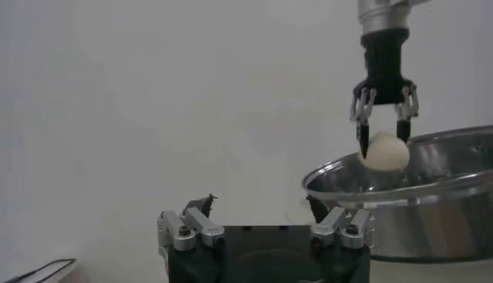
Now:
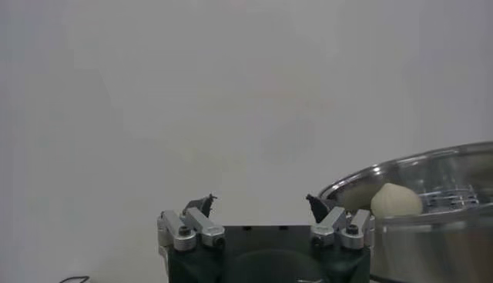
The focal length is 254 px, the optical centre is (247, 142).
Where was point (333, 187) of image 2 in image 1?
[319, 171]
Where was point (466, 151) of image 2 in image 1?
[444, 137]
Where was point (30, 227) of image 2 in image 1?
[16, 210]
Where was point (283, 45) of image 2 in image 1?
[274, 33]
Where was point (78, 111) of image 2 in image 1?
[66, 94]
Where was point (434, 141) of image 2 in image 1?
[419, 131]
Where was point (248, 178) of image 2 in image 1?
[237, 163]
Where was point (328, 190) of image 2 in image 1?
[314, 173]
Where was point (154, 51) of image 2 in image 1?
[144, 34]
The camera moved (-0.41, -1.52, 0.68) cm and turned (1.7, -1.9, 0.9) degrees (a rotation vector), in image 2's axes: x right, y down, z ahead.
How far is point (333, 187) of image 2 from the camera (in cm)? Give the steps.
In image 1: (319, 171)
Lens distortion: small
With the camera's turn undone = (319, 171) rotated by (-1.7, 1.9, -0.9) degrees = (329, 178)
Disparity in y = 178 - 187 = -9 px, too small to triangulate
Depth ≈ 43.4 cm
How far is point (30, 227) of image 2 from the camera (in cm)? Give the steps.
In image 1: (16, 210)
Lens distortion: small
With the camera's turn undone = (16, 210) rotated by (-1.7, 1.9, -0.9) degrees = (30, 220)
Disparity in y = 220 - 227 = -7 px, too small to triangulate
Depth ≈ 58.5 cm
